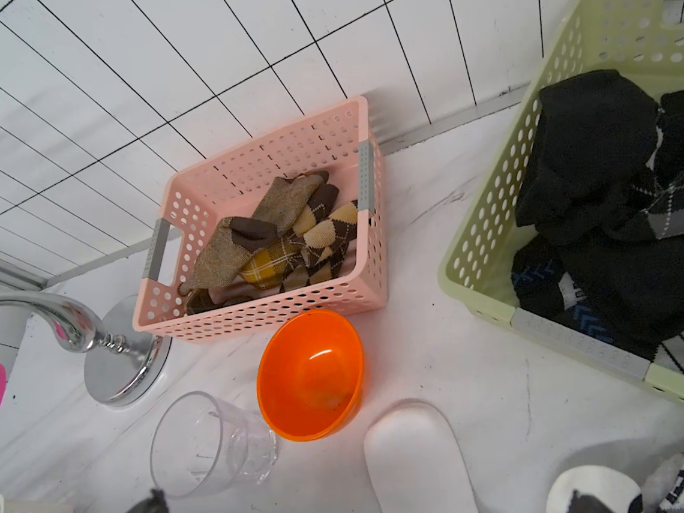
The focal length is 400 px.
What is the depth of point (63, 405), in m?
0.598
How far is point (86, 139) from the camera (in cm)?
51.8
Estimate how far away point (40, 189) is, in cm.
59.2
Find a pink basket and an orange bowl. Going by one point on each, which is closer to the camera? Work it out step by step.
Pink basket: at (219, 189), depth ≈ 55.7 cm
Orange bowl: at (311, 374), depth ≈ 40.4 cm
Depths: 40.4 < 55.7
Answer: orange bowl
